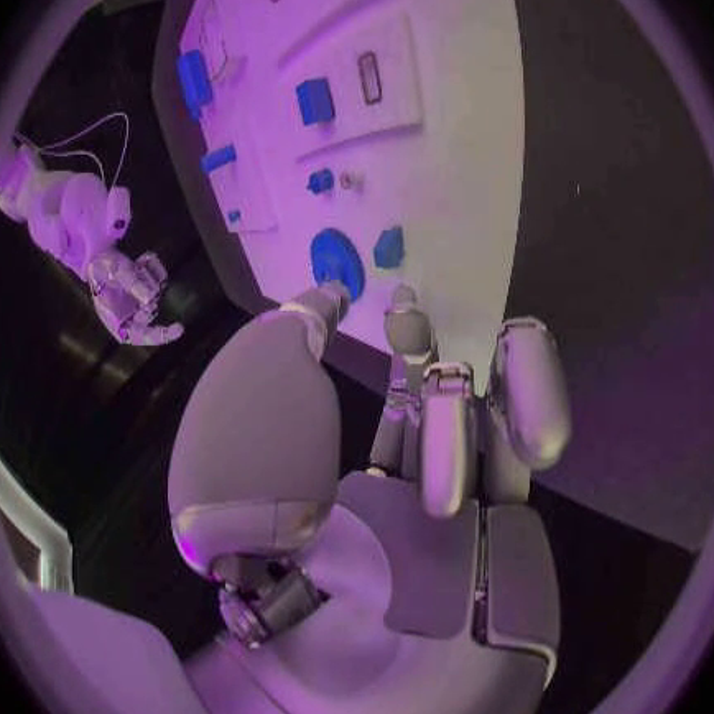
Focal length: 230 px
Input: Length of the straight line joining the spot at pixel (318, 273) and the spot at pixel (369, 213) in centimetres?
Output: 7.7 cm
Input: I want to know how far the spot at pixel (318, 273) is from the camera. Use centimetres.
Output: 21.0 cm
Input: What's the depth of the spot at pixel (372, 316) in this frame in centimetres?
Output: 22.3 cm
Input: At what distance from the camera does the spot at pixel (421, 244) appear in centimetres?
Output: 14.0 cm
